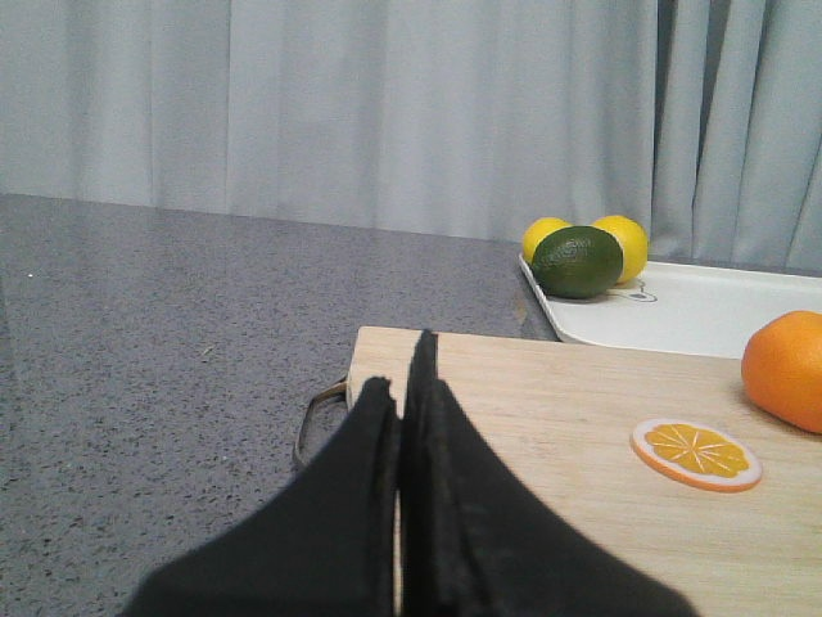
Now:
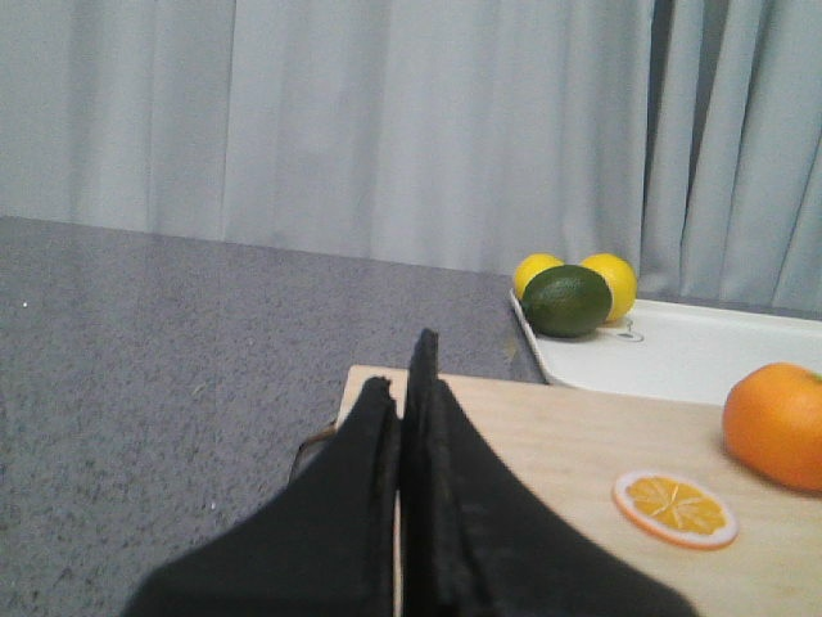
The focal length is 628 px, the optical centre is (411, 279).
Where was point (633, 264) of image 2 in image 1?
[645, 226]
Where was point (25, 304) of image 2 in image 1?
[30, 274]
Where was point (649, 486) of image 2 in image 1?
[669, 432]
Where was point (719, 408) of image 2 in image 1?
[737, 359]
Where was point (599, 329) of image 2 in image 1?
[610, 290]
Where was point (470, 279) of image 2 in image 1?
[478, 247]
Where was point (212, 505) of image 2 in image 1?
[224, 457]
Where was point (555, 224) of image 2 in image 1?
[563, 189]
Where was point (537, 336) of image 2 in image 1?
[548, 297]
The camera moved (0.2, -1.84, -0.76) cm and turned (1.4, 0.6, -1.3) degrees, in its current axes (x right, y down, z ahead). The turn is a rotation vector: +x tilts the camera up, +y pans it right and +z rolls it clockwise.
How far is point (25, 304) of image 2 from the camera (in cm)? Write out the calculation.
Same point in image 1: (30, 274)
Lens distortion: small
Without the rotation = (30, 274) rotated by (-1.4, -0.6, 1.3) degrees = (21, 281)
Disparity in y = 281 - 304 = -23 px
Pixels from centre = 281 - 279 = 2 px
Depth = (focal length · move down - pixels from centre · move ahead) / disparity = (628 · (-1.84) - 2 · (-0.76)) / (-23) = (-1155.52 - (-1.52)) / (-23) = -1154 / (-23) = 50.2 cm
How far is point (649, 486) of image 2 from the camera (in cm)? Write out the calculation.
Same point in image 1: (669, 432)
Lens distortion: small
Without the rotation = (669, 432) rotated by (-1.4, -0.6, 1.3) degrees = (659, 453)
Disparity in y = 453 - 486 = -33 px
Pixels from centre = 453 - 279 = 174 px
Depth = (focal length · move down - pixels from centre · move ahead) / disparity = (628 · (-1.84) - 174 · (-0.76)) / (-33) = (-1155.52 - (-132.24)) / (-33) = -1023.28 / (-33) = 31.0 cm
